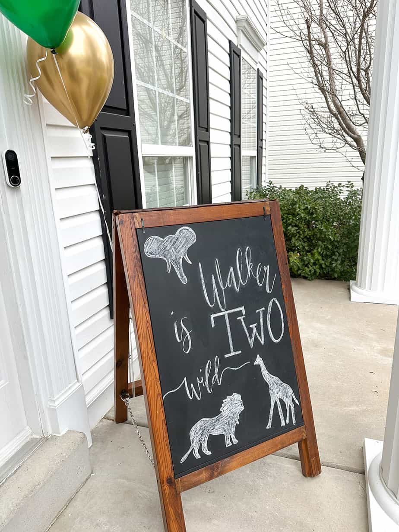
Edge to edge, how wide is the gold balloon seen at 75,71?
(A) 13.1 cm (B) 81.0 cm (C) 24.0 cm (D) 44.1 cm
(C)
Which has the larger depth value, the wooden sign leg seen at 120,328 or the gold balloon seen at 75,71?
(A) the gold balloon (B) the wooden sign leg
(B)
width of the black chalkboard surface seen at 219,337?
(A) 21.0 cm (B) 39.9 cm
(B)
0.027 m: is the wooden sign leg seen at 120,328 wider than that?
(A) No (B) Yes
(B)
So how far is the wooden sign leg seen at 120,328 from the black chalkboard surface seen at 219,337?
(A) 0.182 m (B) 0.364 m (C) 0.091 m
(B)
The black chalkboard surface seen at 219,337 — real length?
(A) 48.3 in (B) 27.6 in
(B)
